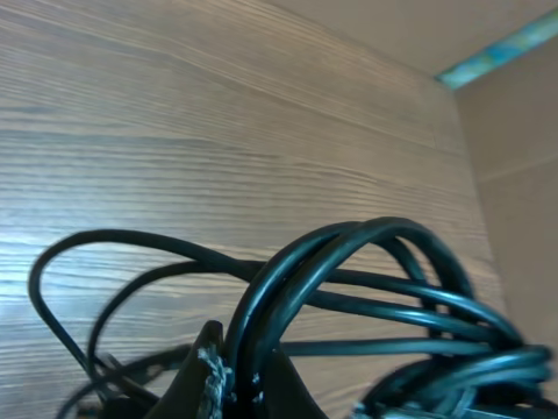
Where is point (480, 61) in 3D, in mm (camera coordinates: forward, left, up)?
(794, -405, 299)

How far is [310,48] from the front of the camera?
1.958 feet

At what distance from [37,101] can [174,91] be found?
144mm

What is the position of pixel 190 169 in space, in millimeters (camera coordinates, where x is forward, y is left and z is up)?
(408, 98, 44)

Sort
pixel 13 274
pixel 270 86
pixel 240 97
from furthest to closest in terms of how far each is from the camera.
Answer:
pixel 270 86
pixel 240 97
pixel 13 274

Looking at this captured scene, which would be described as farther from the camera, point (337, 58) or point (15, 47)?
point (337, 58)

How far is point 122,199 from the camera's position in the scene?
1.159 ft

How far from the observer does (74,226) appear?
32.1 cm

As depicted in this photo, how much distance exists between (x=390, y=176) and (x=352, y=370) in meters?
0.31

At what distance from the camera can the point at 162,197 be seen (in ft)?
1.24

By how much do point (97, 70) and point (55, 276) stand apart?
21.2 cm

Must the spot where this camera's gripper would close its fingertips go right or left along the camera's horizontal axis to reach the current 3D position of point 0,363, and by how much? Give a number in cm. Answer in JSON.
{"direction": "left", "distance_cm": 19.9}

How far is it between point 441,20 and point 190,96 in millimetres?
481

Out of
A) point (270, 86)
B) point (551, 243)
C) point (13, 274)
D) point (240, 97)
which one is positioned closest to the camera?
point (13, 274)

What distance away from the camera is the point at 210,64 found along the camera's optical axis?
1.528ft

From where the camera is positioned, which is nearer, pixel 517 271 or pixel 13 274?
pixel 13 274

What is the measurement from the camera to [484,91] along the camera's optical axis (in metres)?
0.81

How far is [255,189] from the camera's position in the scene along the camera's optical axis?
454 millimetres

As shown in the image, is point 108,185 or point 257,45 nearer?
point 108,185

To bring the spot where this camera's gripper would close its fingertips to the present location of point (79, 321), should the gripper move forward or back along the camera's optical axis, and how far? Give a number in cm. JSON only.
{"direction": "forward", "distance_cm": 20.8}

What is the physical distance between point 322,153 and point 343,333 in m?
0.24

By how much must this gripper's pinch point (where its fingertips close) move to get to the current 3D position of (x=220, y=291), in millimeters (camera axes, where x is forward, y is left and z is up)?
(294, 53, -51)

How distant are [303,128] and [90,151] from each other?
0.957ft

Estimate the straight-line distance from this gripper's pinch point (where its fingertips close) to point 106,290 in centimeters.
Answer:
27.2

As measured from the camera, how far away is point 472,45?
0.74 metres

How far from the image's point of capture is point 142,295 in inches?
13.41

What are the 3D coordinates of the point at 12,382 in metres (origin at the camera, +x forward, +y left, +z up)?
(0.265, 0.200, -0.130)
